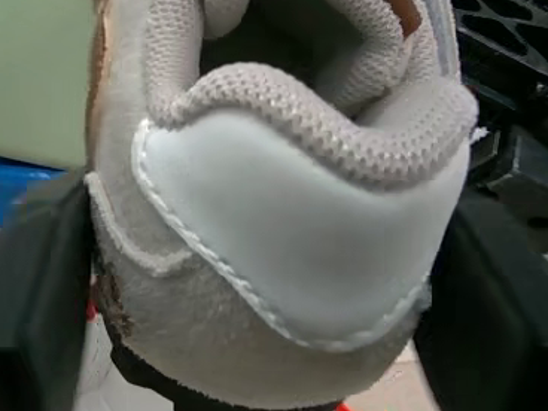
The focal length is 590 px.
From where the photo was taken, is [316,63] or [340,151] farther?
[316,63]

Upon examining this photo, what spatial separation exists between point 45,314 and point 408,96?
0.170 ft

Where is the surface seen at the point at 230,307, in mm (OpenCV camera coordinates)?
(-5, 12, 71)

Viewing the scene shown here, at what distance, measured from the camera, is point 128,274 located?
7.8cm

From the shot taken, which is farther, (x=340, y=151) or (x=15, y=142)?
(x=15, y=142)

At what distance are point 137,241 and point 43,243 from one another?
1.2 centimetres

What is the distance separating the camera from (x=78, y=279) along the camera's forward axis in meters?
0.078

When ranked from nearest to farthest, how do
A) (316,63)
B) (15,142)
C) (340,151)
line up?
(340,151)
(316,63)
(15,142)

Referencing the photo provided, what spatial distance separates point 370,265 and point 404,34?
3.1 centimetres

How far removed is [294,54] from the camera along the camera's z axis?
0.086 meters

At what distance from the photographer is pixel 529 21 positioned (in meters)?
0.127

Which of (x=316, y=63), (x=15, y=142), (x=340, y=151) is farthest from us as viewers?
(x=15, y=142)

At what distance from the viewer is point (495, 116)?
130mm

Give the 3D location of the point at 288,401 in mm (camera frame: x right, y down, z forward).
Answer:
(2, 26, 80)

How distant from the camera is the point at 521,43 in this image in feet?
0.410

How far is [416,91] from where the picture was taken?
0.252ft

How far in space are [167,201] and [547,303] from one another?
0.148ft

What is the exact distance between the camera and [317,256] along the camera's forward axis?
2.65 inches

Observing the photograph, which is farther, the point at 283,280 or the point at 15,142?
the point at 15,142

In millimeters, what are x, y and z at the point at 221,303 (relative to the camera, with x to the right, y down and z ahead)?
(-7, 12, 71)

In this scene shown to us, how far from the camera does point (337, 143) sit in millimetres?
63

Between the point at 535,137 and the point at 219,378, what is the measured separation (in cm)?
8.8

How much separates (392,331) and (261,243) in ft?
0.078
